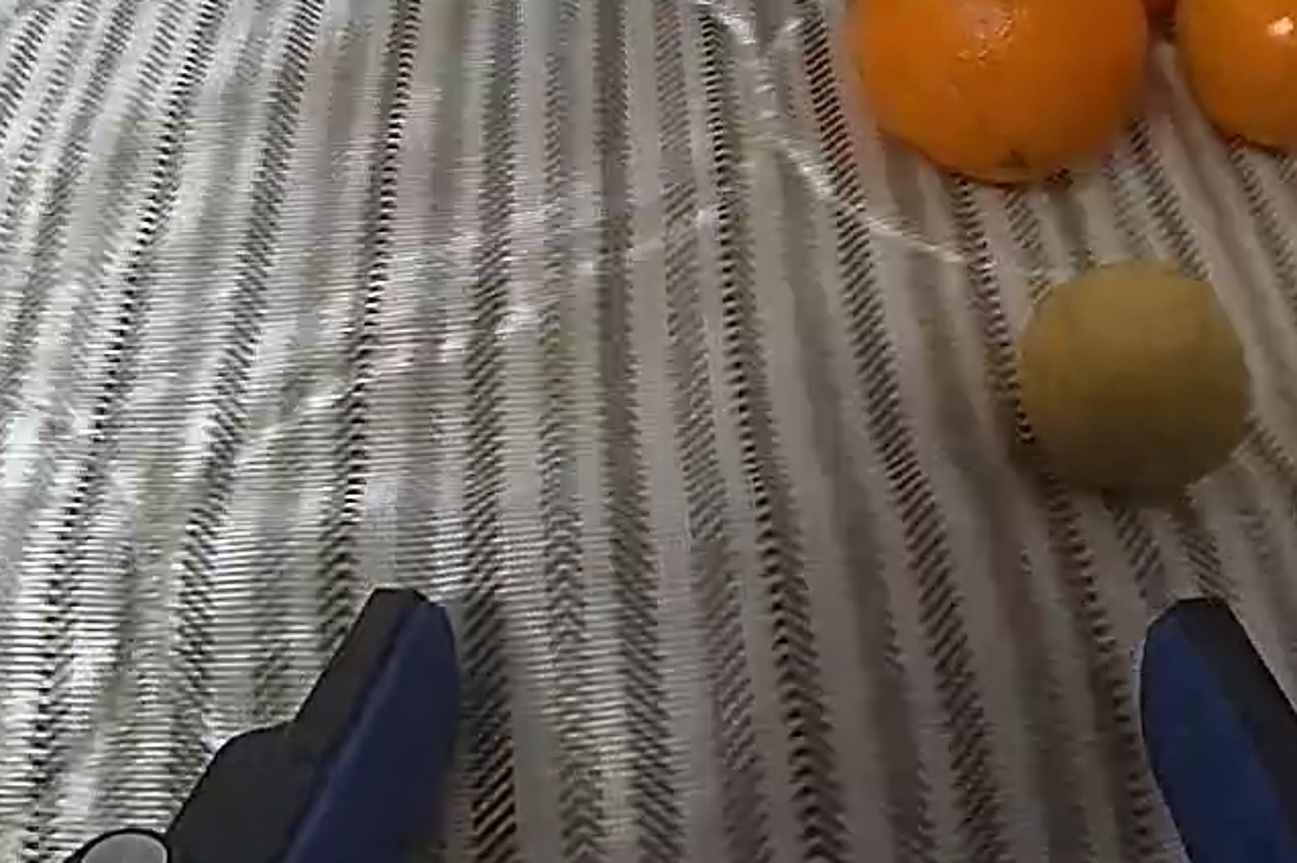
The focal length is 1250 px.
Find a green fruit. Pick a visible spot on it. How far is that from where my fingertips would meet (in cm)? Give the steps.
Where the fingertips would meet: pixel (800, 614), depth: about 13.1 cm
Green fruit: pixel (1131, 373), depth: about 13.3 cm
Ahead = object depth - fingertip depth = 13.3 - 13.1 = 0.2 cm
Right of the fingertips: about 3.6 cm
Down from the fingertips: about -2.6 cm
Straight-line distance = sqrt(ahead^2 + right^2 + down^2) = sqrt(0.2^2 + 3.6^2 + (-2.6)^2) = 4.4 cm
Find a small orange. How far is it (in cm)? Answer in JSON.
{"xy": [1267, 33], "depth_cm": 17.3}
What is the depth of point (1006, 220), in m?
0.17
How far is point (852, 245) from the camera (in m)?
0.16
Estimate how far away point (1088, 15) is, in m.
0.16
